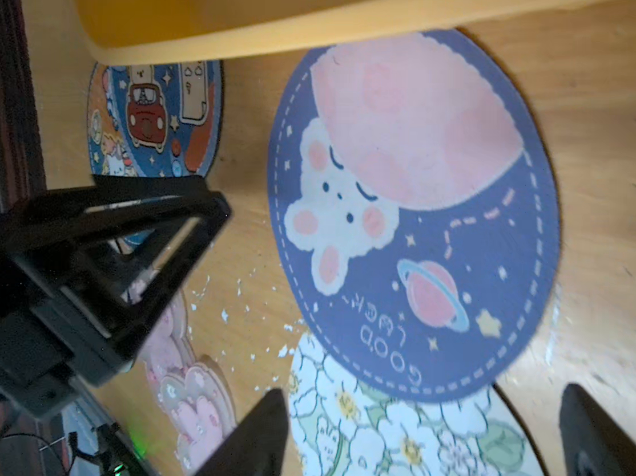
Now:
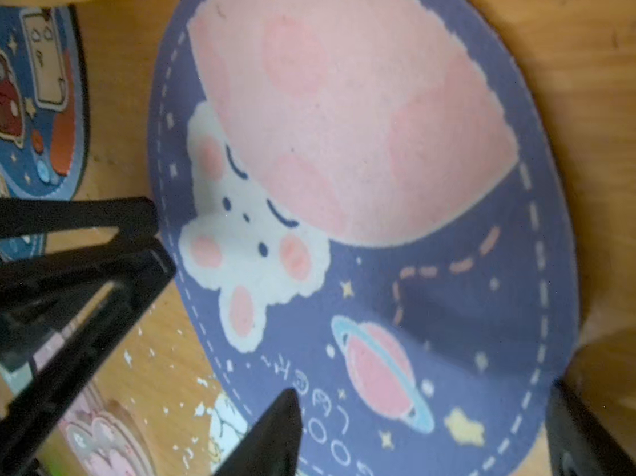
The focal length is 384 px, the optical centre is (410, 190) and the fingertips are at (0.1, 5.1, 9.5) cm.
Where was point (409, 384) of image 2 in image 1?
[454, 298]
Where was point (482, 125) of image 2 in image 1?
[501, 130]
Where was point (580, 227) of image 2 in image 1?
[557, 187]
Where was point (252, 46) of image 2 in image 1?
[356, 82]
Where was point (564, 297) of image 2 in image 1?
[551, 227]
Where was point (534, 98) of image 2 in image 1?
[530, 114]
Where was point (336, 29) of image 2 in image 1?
[413, 74]
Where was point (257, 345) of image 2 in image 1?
[339, 288]
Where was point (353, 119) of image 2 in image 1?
[420, 128]
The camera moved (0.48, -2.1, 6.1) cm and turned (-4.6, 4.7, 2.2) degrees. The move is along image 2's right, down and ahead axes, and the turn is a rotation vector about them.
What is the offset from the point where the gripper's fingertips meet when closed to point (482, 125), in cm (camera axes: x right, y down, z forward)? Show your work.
Same point in image 1: (501, 130)
Lens distortion: small, but non-square pixels can throw off triangulation
Estimated depth ≈ 8.9 cm
Right of the camera = (x - centre x) × depth / focal length = (482 - 410) × 8.9 / 384 = 1.7 cm
Down from the camera = (y - centre y) × depth / focal length = (125 - 190) × 8.9 / 384 = -1.5 cm
Offset = (right, down, depth) - fingertips = (1.7, -1.5, 8.9) - (0.1, 5.1, 9.5) = (1.6, -6.6, -0.6) cm
Between the fingers? no
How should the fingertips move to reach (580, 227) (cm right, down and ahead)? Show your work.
Same point in image 1: (557, 187)
Lens distortion: small
Without the rotation = (557, 187) rotated by (4.6, -4.7, -2.2) degrees = (522, 152)
Shift in y = 152 - 227 = -75 px
Pixels from centre = 152 - 190 = -38 px
Depth = (focal length × move down - pixels from centre × move ahead) / shift = (384 × (-2.1) - (-38) × 6.1) / (-75) = (-806.4 - (-231.8)) / (-75) = -574.6 / (-75) = 7.7 cm
Right of the camera = (x - centre x) × depth / focal length = (580 - 410) × 7.7 / 384 = 3.4 cm
Down from the camera = (y - centre y) × depth / focal length = (227 - 190) × 7.7 / 384 = 0.7 cm
Offset = (right, down, depth) - fingertips = (3.4, 0.7, 7.7) - (0.1, 5.1, 9.5) = (3.3, -4.4, -1.8) cm
Between the fingers? no
